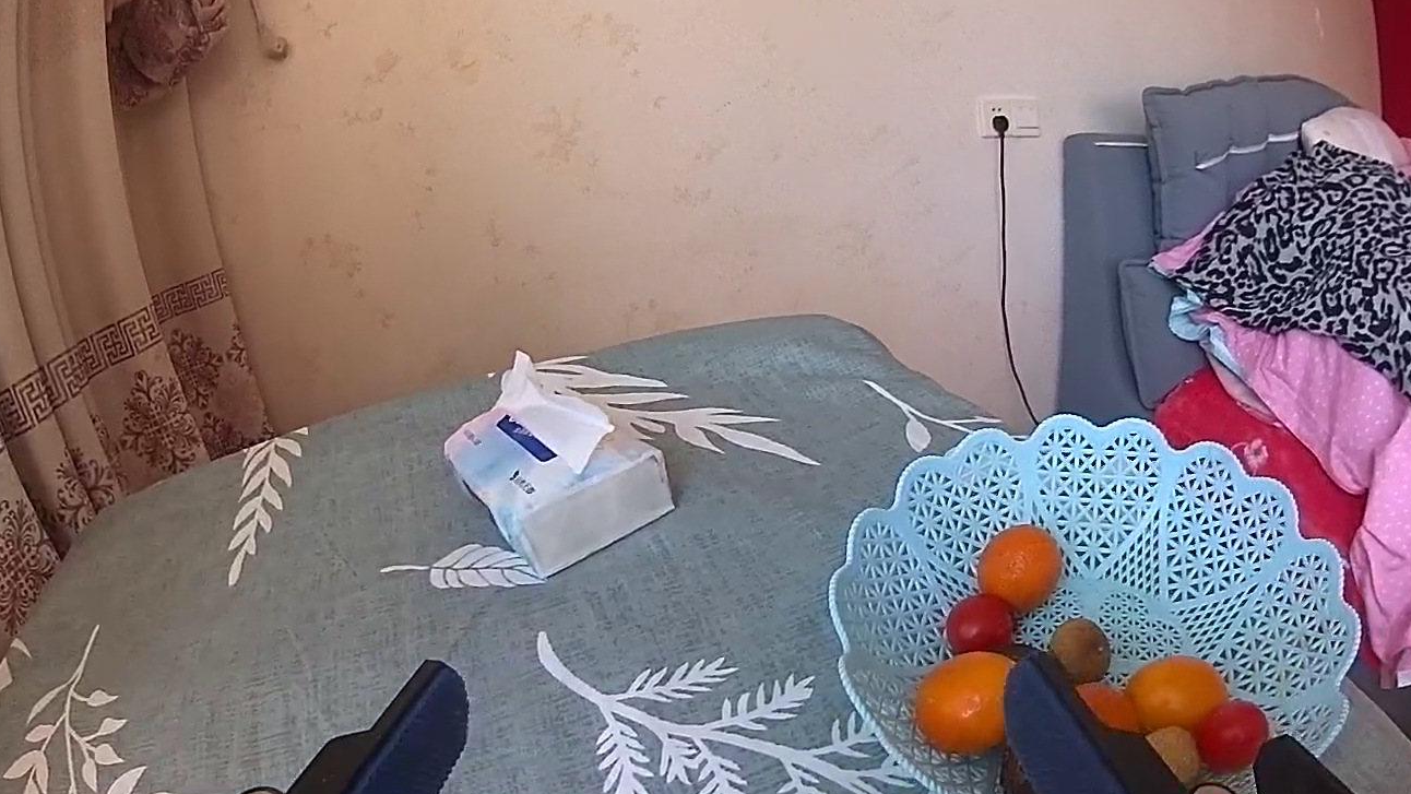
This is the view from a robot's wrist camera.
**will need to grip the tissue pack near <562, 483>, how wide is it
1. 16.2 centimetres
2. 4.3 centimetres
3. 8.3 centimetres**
3

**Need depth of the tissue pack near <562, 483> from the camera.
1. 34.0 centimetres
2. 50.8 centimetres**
1

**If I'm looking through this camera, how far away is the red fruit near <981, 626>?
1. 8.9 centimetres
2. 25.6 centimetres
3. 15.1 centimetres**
2

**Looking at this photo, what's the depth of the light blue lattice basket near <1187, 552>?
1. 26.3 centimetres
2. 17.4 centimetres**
1

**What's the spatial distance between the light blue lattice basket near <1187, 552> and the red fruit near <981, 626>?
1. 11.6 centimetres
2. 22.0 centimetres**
1

